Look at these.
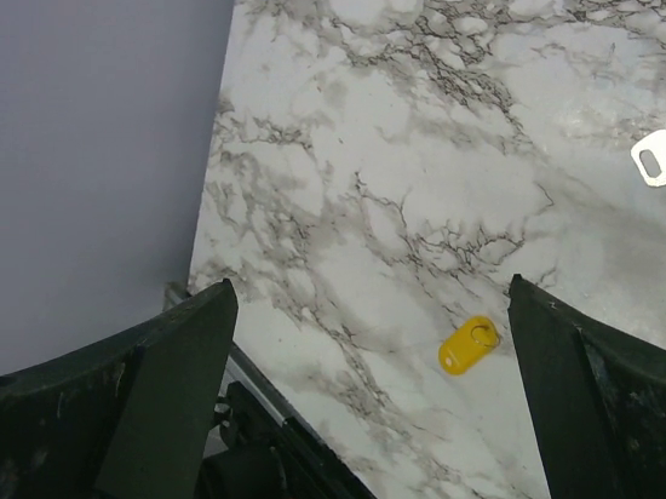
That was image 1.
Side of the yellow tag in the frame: right.
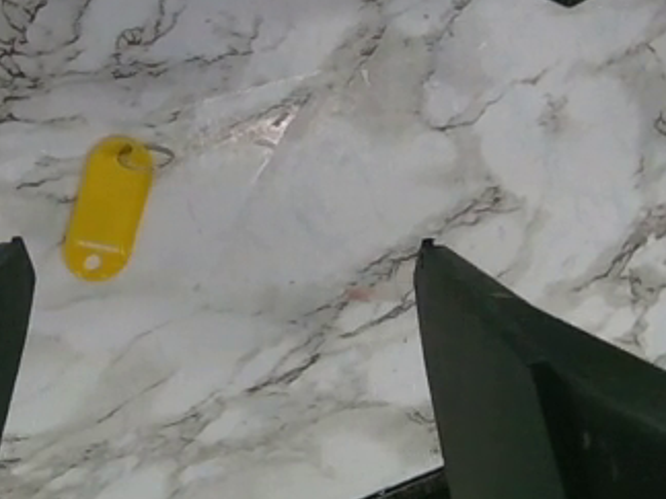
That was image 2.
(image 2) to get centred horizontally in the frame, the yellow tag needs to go right.
